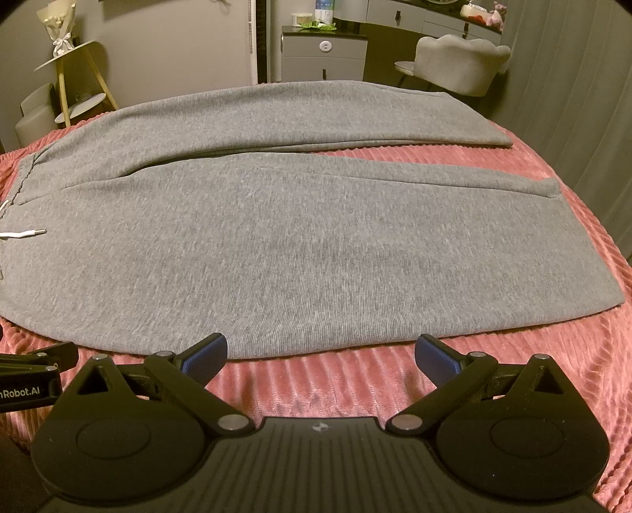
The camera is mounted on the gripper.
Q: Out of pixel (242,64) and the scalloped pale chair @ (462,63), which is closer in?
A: The scalloped pale chair @ (462,63).
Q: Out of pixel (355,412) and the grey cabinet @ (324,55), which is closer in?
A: Pixel (355,412).
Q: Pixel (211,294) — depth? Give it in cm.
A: 17.4 centimetres.
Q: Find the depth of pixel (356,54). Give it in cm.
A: 110.7 centimetres.
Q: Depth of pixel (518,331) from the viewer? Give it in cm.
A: 17.5 centimetres.
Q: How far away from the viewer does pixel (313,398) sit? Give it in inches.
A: 5.4 inches.
